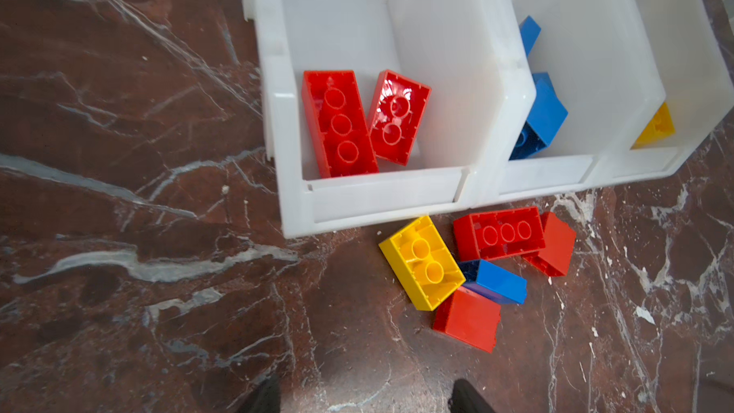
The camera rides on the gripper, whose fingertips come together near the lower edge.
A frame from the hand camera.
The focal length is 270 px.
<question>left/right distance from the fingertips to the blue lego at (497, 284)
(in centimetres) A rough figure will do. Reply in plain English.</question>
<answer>The off-center distance of the blue lego at (497, 284) from the gripper centerline is 8 cm to the right.</answer>
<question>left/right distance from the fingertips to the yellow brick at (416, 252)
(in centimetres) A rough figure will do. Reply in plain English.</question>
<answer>The off-center distance of the yellow brick at (416, 252) from the gripper centerline is 3 cm to the right.</answer>
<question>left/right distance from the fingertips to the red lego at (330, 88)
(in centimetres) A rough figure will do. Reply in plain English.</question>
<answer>The off-center distance of the red lego at (330, 88) from the gripper centerline is 2 cm to the left.</answer>
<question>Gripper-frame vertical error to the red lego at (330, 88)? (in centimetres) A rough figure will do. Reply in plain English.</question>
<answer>The TCP, moving up or down in the gripper's frame to center on the red lego at (330, 88), needs to go 9 cm up.</answer>
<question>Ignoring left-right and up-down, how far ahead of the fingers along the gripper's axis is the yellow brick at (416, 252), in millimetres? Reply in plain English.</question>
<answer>The remaining forward travel before the fingers are even with the yellow brick at (416, 252) is 90 mm.</answer>
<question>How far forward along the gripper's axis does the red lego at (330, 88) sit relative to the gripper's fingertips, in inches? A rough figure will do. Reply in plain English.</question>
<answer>Projected onto the approach axis, the distance from the fingertips to the red lego at (330, 88) comes to 5 in.</answer>
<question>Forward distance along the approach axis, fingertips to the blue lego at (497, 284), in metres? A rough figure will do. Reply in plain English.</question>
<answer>Depth-wise, along the approach, the blue lego at (497, 284) lies in front of the fingers by 0.08 m.</answer>
